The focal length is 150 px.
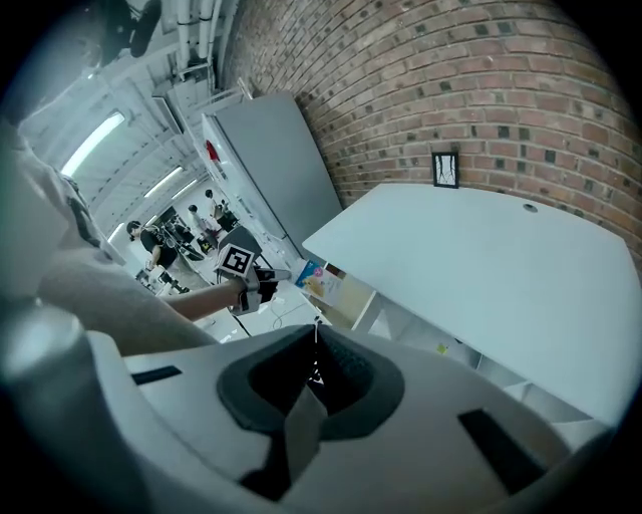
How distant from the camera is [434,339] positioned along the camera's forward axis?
0.711 metres

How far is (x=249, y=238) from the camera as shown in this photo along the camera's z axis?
1.502 m

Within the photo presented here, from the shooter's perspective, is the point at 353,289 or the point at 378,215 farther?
the point at 353,289

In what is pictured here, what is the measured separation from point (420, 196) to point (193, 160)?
5.862 m

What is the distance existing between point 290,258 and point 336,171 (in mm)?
761

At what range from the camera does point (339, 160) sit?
93.6 cm

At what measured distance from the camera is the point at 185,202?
3.877 metres

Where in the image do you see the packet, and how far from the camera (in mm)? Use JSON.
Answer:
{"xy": [313, 277], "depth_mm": 452}

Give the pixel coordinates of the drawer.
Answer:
(345, 292)

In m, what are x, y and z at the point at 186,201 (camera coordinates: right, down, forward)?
(-4.369, -1.713, 3.884)

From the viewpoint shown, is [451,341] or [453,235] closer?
[453,235]

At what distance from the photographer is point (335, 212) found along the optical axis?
1152 mm

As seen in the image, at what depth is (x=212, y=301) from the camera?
0.292 metres

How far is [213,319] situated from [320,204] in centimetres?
234.7

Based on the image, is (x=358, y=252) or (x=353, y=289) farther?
(x=353, y=289)

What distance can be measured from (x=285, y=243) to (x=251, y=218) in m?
0.694

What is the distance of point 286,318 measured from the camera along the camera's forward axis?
53.84 inches

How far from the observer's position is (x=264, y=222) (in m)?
1.101

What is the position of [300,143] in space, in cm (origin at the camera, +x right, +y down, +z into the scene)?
(-12.3, -70.0, 83.7)
